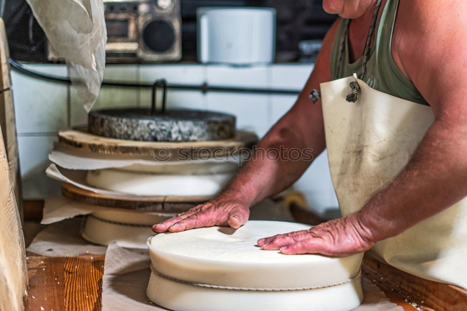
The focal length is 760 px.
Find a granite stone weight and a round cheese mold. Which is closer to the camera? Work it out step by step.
Granite stone weight: at (162, 125), depth ~ 182.6 cm
Round cheese mold: at (247, 273), depth ~ 139.7 cm
Compare the depths: 139.7 < 182.6
Answer: round cheese mold
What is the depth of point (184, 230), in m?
1.571
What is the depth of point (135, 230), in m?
1.824
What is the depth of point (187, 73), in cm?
227.9
